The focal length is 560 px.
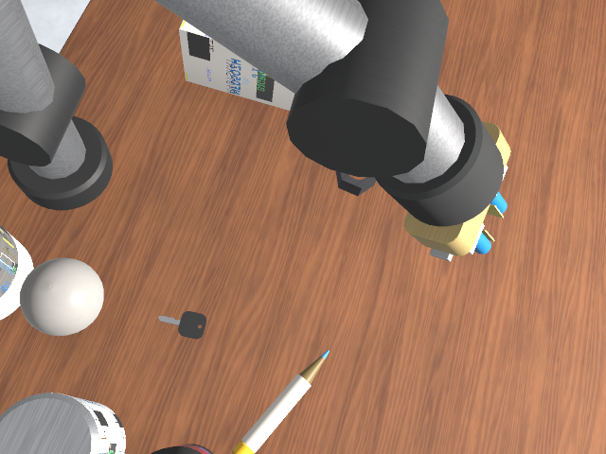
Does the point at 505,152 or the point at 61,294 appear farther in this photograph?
the point at 61,294

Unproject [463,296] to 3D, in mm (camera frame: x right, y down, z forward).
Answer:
(161, 70, 560)

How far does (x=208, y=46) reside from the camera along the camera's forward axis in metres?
0.545

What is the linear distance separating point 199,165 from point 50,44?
128.0 cm

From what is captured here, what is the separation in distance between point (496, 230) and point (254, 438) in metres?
0.324

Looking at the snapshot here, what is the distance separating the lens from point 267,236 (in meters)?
0.558

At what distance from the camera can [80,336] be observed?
504 millimetres

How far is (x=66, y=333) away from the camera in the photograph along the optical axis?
46.9cm

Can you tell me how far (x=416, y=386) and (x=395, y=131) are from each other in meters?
0.339

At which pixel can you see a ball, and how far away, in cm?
(62, 296), 45.1 cm

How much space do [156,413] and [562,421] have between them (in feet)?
1.235

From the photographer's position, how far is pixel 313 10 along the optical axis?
24.1 cm

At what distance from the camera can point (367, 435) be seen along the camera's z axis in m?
0.503

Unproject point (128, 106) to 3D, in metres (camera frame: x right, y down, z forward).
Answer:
(-0.185, -0.128, 0.591)

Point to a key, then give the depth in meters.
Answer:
[187,323], 0.516 meters

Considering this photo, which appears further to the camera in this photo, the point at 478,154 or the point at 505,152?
the point at 505,152

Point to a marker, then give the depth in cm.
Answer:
[278,409], 48.6 cm

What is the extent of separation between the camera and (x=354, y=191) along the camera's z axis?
22.77 inches

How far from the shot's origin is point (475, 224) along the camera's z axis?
374 millimetres

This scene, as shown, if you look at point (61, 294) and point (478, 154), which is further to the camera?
point (61, 294)
